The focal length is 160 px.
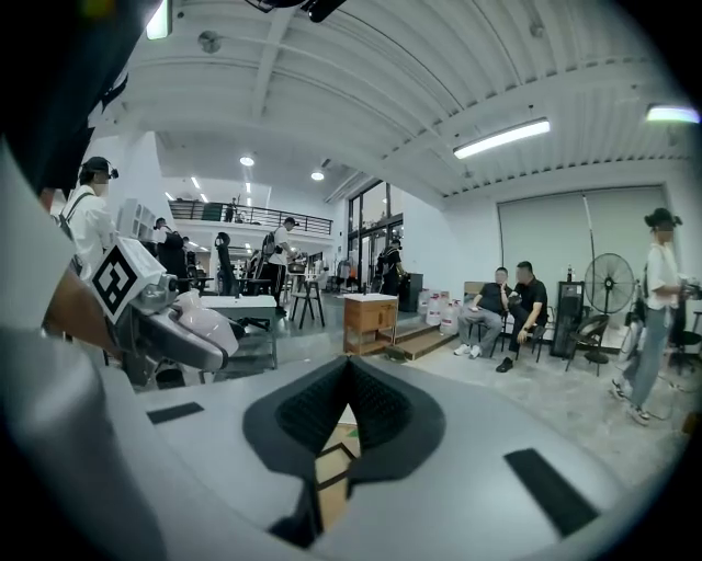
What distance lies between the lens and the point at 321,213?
25.906ft

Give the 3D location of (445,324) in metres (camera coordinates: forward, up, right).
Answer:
(2.483, -0.784, 1.555)

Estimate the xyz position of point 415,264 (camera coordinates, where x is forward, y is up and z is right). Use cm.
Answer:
(407.9, 33.5, 161.5)

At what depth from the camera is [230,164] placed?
197.81 inches

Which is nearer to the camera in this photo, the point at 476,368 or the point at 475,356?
the point at 476,368

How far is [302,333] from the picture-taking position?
1885mm

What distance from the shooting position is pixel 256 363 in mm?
1338

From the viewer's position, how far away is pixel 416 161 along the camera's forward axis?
220.6 centimetres

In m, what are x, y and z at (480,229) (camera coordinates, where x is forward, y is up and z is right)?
(2.725, 0.951, 2.543)

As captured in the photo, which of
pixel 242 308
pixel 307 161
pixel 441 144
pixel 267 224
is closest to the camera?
pixel 242 308

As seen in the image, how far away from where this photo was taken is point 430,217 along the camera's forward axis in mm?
3679

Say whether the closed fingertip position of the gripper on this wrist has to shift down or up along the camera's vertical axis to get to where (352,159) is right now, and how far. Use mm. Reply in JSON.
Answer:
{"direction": "up", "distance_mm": 1693}

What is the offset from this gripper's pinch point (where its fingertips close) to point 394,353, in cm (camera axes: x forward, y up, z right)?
(175.4, -85.8, 51.6)

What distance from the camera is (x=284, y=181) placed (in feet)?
22.15

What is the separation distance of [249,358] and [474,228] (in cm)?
418.0

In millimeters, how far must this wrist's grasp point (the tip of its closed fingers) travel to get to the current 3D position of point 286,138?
2372

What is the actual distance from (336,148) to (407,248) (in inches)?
122.81

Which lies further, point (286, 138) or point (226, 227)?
point (226, 227)

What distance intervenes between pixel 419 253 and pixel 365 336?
2715 mm

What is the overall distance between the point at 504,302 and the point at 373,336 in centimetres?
191.3

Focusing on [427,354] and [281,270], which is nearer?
[427,354]

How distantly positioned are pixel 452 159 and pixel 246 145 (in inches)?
245.02

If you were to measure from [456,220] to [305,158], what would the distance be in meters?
5.58

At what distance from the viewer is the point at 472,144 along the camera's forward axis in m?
1.29

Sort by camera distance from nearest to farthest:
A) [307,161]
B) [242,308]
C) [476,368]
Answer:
[242,308] < [476,368] < [307,161]

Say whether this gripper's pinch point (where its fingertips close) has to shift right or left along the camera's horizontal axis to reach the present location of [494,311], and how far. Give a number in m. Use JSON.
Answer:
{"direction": "right", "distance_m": 1.954}

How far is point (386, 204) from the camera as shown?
536.1cm
